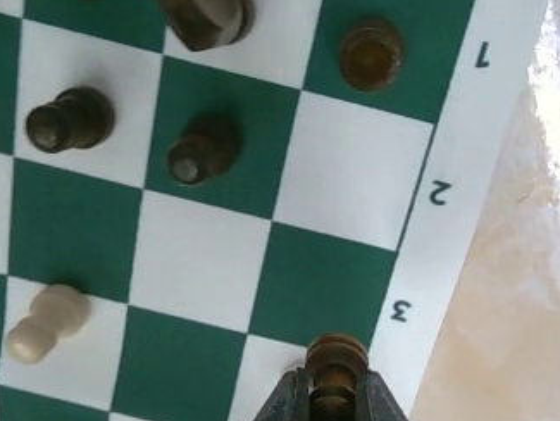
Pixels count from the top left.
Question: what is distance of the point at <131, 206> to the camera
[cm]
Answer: ~19.9 cm

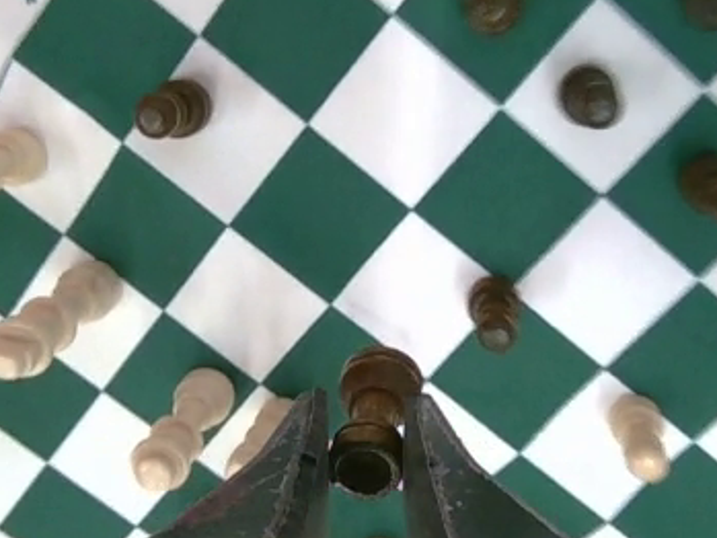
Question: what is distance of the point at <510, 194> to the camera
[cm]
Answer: ~22.2 cm

